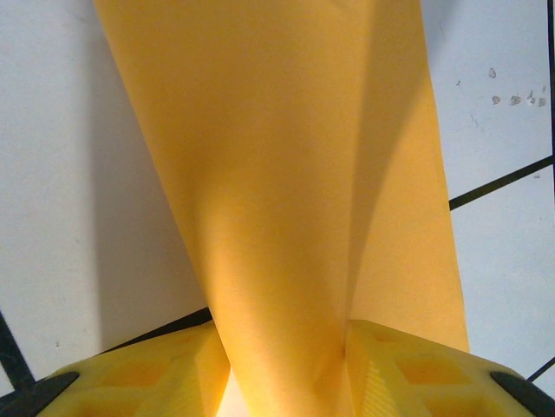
Who's closer to the camera, the surface at (x=493, y=231) or the surface at (x=417, y=53)? Tell me briefly.
Answer: Pretty sure it's the surface at (x=417, y=53).
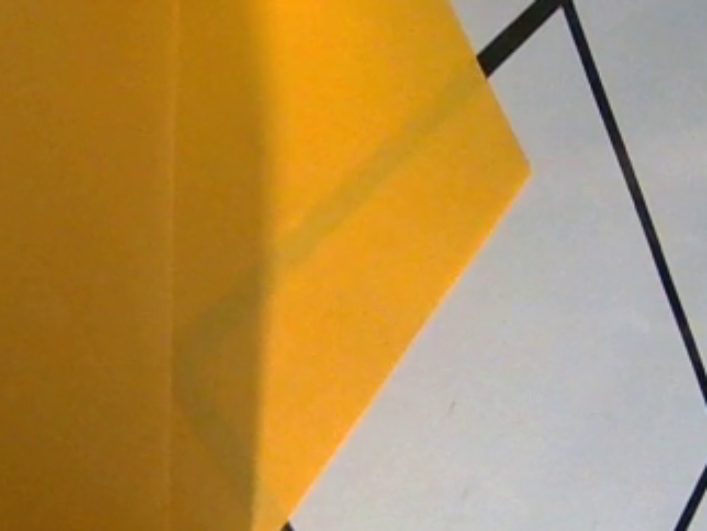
Who's closer to the camera, the surface at (x=222, y=55) or the surface at (x=618, y=27)? Tell me briefly.
Answer: Pretty sure it's the surface at (x=222, y=55).
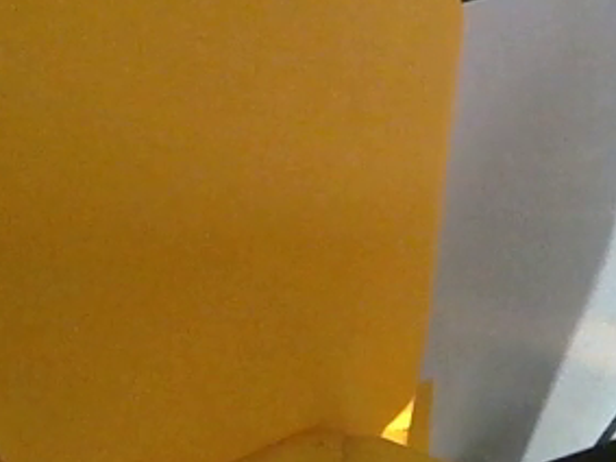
Who's closer to the camera, the paper at (x=64, y=31) or the surface at (x=486, y=338)? Tell me briefly.
Answer: Pretty sure it's the paper at (x=64, y=31).
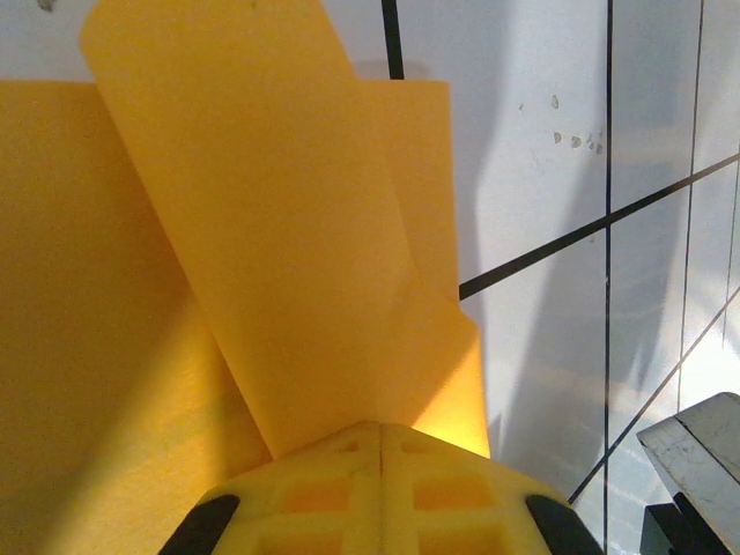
Who's closer to the camera, the paper at (x=266, y=231) or the surface at (x=663, y=519)? Tell me briefly.
Answer: Pretty sure it's the paper at (x=266, y=231).
